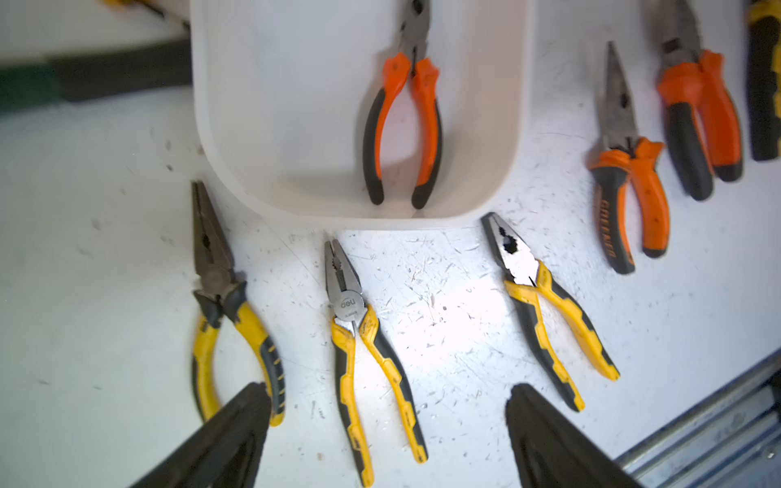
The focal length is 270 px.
> The storage box at pixel (275,105), left of the hand or right of it? Reply in plain English.
The side of the gripper that the storage box at pixel (275,105) is on is the left.
> How far is the storage box at pixel (275,105) from where the picture was taken? Reply in plain English.
The depth at the storage box at pixel (275,105) is 185 mm.
